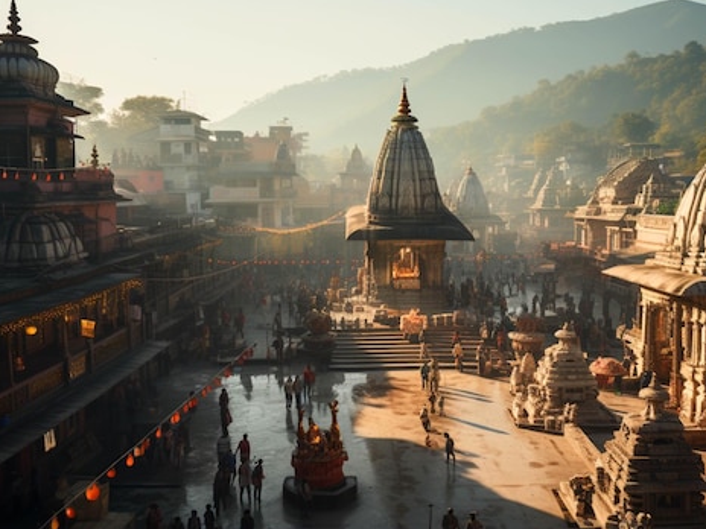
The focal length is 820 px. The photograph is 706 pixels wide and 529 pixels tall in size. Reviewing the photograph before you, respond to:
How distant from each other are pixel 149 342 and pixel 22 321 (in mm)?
9792

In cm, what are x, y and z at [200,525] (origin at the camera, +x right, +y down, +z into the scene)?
(-324, 554, 1759)

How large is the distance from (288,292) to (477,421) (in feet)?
77.8

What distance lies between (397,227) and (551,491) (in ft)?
71.7

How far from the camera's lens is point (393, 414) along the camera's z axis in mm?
27004

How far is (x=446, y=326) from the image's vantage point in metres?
36.4

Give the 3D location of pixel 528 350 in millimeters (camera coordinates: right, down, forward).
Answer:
(7118, 3485, 32762)

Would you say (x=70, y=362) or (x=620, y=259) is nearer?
(x=70, y=362)

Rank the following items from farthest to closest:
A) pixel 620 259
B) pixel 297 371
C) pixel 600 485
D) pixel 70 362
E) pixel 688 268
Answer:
pixel 620 259 → pixel 297 371 → pixel 688 268 → pixel 70 362 → pixel 600 485

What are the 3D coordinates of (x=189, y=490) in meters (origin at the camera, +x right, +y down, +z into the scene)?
(-4.10, 5.68, 20.85)

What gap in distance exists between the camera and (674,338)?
26.7 m

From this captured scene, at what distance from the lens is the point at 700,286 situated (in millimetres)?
24441

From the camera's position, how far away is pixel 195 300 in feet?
134

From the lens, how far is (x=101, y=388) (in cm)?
2235

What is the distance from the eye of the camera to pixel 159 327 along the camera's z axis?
33.4 metres

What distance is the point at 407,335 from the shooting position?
3580 cm

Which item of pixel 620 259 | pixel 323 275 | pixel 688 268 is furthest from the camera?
pixel 323 275

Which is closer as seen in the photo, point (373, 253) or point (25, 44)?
point (25, 44)

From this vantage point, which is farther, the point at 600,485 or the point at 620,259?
the point at 620,259

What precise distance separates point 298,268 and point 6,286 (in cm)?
4166

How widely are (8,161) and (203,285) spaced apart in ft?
60.0

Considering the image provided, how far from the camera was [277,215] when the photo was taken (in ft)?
228

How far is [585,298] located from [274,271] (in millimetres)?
25705
